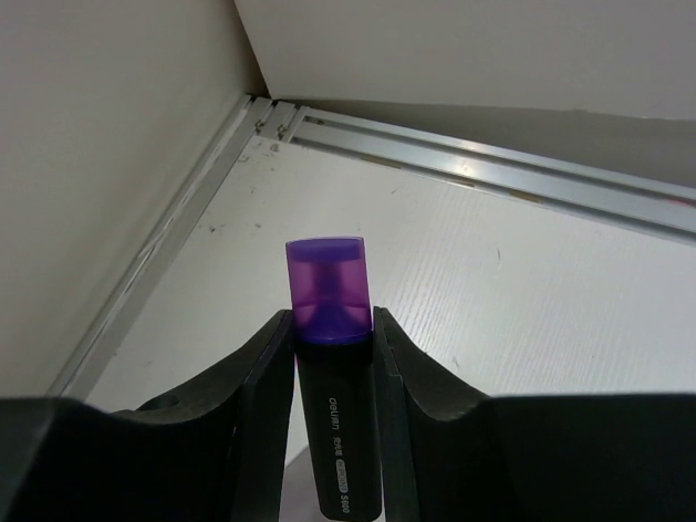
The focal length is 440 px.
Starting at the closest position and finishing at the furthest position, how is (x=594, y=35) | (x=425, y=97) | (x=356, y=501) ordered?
1. (x=356, y=501)
2. (x=594, y=35)
3. (x=425, y=97)

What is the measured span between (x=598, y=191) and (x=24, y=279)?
0.46 metres

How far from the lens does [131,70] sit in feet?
1.16

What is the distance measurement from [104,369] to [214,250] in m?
0.14

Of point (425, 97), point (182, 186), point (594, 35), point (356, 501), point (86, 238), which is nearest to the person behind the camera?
point (356, 501)

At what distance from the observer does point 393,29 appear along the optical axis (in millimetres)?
367

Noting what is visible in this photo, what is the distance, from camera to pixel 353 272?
0.13 meters

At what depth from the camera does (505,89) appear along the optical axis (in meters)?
0.37

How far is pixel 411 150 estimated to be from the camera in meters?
0.41

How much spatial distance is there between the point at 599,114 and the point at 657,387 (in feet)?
0.69

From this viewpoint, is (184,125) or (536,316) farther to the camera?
(184,125)

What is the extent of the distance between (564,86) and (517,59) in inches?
1.72

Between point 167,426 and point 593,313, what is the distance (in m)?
0.33

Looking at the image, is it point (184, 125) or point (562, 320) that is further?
point (184, 125)

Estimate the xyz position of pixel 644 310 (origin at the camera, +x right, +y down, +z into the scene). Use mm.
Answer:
(207, 34, 301)

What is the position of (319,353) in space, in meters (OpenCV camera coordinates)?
(-0.008, 0.027, 0.129)

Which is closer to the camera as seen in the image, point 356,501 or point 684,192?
point 356,501

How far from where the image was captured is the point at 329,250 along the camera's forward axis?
12.7cm

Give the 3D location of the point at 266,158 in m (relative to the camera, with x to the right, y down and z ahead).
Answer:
(-0.081, -0.102, 0.436)

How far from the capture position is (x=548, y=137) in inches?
15.05

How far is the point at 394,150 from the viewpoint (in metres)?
0.42

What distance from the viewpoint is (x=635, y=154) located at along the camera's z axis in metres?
0.35

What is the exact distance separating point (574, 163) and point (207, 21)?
1.178 feet
